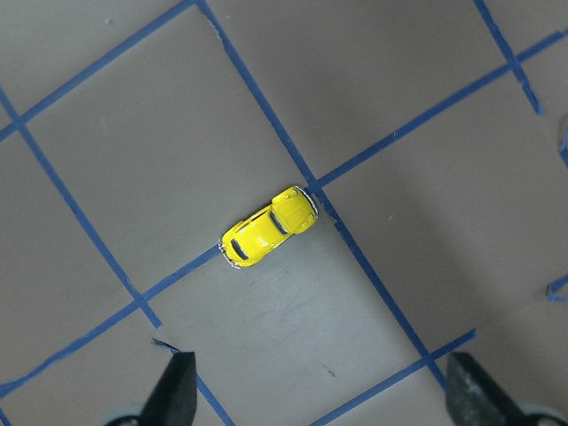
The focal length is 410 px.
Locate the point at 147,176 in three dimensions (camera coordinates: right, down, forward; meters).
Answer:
(-0.155, -0.043, 0.461)

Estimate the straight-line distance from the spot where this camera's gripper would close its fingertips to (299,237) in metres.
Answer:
0.30

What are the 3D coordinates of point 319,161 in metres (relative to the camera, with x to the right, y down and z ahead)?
(0.036, -0.058, 0.451)

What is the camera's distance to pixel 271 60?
1.439 feet

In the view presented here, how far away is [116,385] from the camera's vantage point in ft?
1.62

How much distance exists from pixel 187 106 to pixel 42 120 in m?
0.17

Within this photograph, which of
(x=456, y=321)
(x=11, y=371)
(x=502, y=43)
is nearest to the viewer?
(x=502, y=43)

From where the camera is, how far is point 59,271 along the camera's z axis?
47.9 cm

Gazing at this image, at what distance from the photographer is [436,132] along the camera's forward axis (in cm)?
44.1

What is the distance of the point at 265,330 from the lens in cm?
47.8

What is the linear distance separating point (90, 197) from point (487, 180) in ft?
1.44

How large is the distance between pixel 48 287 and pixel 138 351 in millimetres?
129

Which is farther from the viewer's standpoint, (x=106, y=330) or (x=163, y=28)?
(x=106, y=330)

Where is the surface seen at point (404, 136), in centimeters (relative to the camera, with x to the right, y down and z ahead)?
(12.7, -8.4, 44.3)

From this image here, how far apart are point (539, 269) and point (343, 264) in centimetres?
21.6

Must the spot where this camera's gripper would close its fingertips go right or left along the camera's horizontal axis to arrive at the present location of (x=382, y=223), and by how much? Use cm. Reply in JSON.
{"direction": "right", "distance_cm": 9.4}

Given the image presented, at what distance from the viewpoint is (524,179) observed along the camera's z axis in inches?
17.44

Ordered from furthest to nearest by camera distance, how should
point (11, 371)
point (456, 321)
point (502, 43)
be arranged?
point (11, 371), point (456, 321), point (502, 43)

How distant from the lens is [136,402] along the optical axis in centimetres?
49.7

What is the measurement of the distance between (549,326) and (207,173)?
0.42 meters

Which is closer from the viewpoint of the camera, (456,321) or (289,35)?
(289,35)

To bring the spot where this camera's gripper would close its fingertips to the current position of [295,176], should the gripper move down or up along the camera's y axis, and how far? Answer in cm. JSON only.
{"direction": "up", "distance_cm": 10.0}

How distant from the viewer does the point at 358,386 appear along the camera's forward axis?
1.581 ft

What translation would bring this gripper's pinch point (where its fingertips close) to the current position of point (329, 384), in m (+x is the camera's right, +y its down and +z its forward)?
(0.038, 0.142, 0.323)

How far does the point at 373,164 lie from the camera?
448mm

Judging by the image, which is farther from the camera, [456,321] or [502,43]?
[456,321]

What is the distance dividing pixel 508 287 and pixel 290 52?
35.1cm
